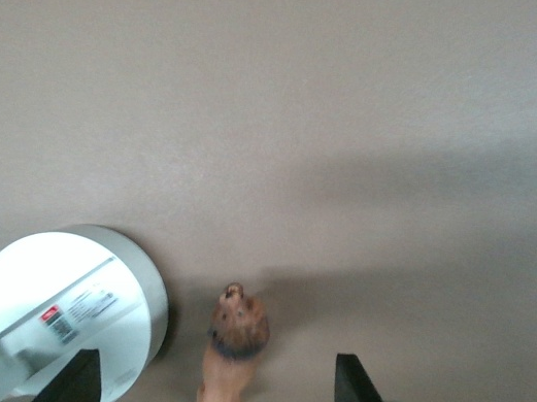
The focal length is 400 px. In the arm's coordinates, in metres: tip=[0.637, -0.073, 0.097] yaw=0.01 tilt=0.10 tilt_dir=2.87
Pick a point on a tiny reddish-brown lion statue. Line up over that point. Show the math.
Tiny reddish-brown lion statue: pixel (232, 356)
Where the gripper would land: (230, 344)
Offset right in the image: about 0.001 m
Offset up in the image: about -0.007 m
Image right, in the arm's axes = (cos(yaw), sin(yaw)) = (cos(0.01), sin(0.01)) = (1.000, 0.010)
Image up, in the arm's axes = (-sin(yaw), cos(yaw)) = (-0.010, 1.000)
Move = offset right * image right + offset up * image up = 0.001 * (1.000, 0.010) + (-0.007) * (-0.010, 1.000) = (0.001, -0.007) m
New position = tip + move = (0.637, -0.073) + (0.001, -0.007) = (0.638, -0.080) m
Length of the move = sqrt(0.001^2 + (-0.007)^2) = 0.007 m
Lined up before moving (within 0.02 m)? 0.007 < 0.02, so yes
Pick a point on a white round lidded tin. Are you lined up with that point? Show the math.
White round lidded tin: pixel (76, 303)
Where the gripper would land: (230, 344)
Offset right in the image: about -0.106 m
Offset up in the image: about 0.007 m
Image right, in the arm's axes = (cos(yaw), sin(yaw)) = (cos(0.01), sin(0.01)) = (1.000, 0.010)
Image up, in the arm's axes = (-sin(yaw), cos(yaw)) = (-0.010, 1.000)
Move = offset right * image right + offset up * image up = -0.106 * (1.000, 0.010) + 0.007 * (-0.010, 1.000) = (-0.106, 0.006) m
New position = tip + move = (0.637, -0.073) + (-0.106, 0.006) = (0.531, -0.067) m
Length of the move = sqrt((-0.106)^2 + 0.006^2) = 0.106 m
Lined up (within 0.02 m)? 0.106 >= 0.02, so no
